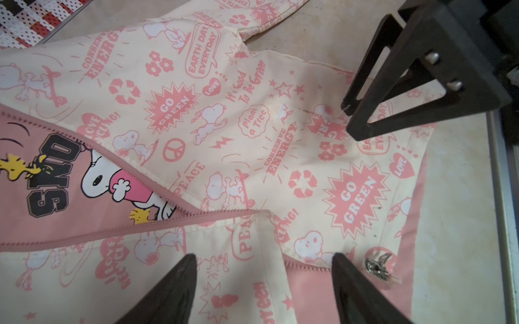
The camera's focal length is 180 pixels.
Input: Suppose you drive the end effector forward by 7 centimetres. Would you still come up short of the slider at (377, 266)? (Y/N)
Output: N
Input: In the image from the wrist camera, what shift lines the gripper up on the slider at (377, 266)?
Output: right by 10.2 centimetres; down by 6.3 centimetres
